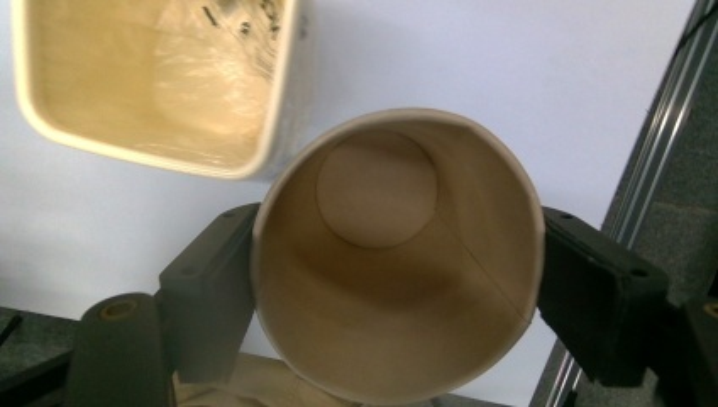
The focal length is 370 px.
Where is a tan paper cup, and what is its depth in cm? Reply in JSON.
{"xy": [397, 250], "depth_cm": 15.4}
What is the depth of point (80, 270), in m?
0.407
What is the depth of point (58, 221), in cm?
39.1
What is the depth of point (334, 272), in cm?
12.0
